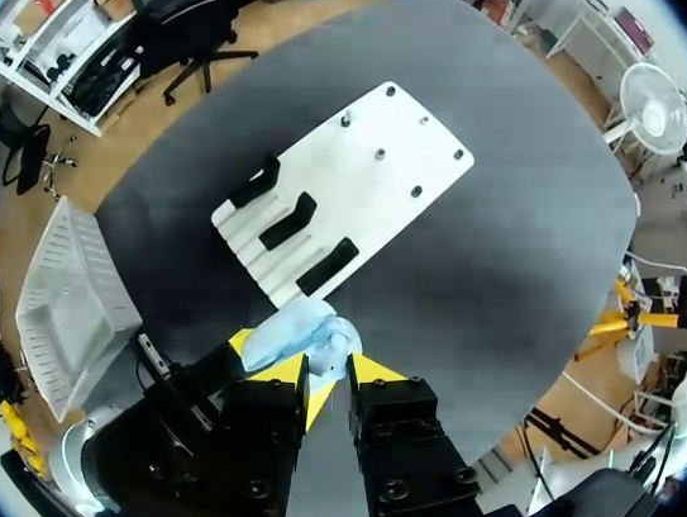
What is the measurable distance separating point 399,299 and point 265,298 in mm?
149

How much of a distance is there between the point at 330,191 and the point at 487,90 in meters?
0.306

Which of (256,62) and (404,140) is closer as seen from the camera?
(404,140)

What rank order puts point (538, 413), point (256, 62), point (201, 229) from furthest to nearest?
1. point (538, 413)
2. point (256, 62)
3. point (201, 229)

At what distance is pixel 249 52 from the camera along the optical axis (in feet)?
3.429

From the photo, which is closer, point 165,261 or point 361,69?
point 165,261

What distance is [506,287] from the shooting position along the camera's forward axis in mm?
289

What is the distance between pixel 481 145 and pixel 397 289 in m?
0.226

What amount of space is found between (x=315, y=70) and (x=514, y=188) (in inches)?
12.64

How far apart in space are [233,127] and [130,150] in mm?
1412

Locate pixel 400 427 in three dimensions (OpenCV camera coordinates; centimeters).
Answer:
(1.8, 5.2, 6.9)

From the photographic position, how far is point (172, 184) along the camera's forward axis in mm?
303

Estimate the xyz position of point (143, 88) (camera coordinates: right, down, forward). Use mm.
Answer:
(-1328, -1150, 1137)

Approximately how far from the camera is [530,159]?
0.303 m

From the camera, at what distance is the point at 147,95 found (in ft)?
3.704

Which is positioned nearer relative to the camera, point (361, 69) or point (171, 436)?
point (171, 436)

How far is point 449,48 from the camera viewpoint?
0.321m

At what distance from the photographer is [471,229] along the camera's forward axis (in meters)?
0.294

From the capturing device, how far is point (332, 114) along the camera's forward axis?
0.307 meters

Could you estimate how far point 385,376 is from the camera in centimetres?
9.2

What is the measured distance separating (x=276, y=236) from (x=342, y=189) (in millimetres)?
90

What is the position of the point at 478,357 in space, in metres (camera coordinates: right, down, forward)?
(0.166, 0.121, 0.282)

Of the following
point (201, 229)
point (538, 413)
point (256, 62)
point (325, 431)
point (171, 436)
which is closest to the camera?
point (171, 436)
